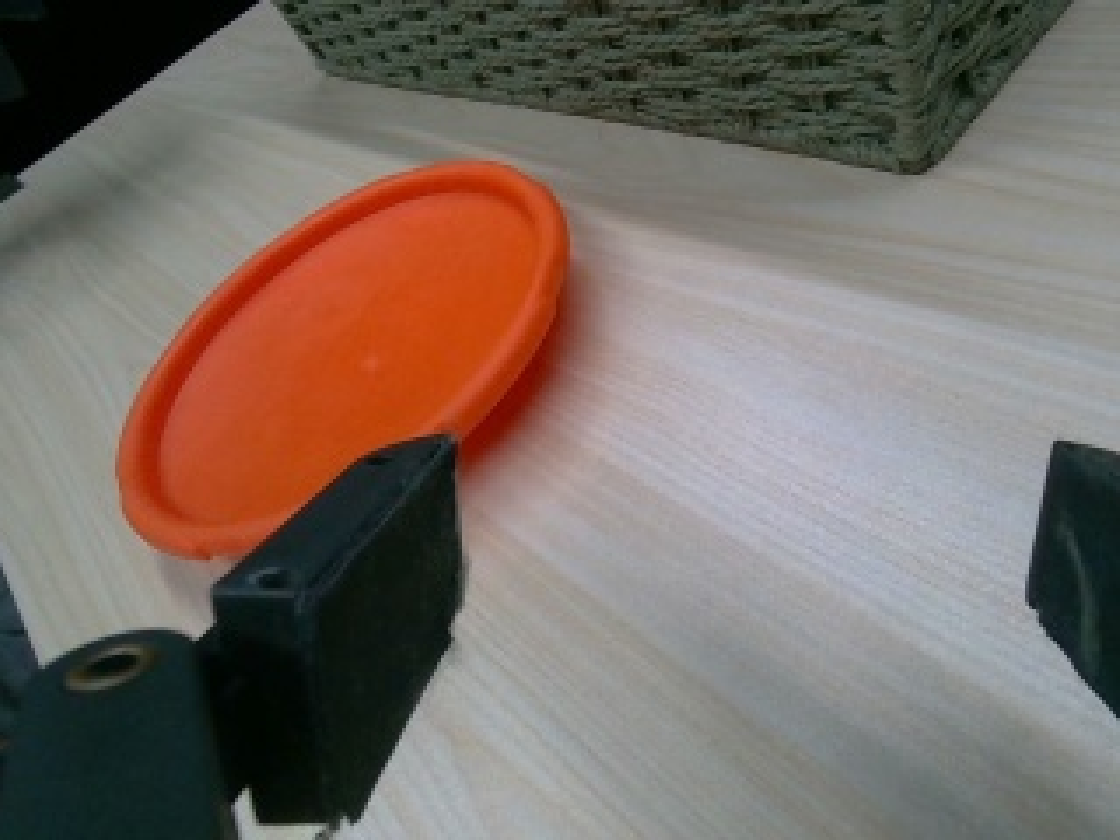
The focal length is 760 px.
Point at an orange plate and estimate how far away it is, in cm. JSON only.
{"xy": [355, 348], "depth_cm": 24.5}
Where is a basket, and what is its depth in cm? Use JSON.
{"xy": [845, 78], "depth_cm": 20.2}
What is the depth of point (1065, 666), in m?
0.127
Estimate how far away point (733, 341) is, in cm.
19.7
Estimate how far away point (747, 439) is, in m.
0.177
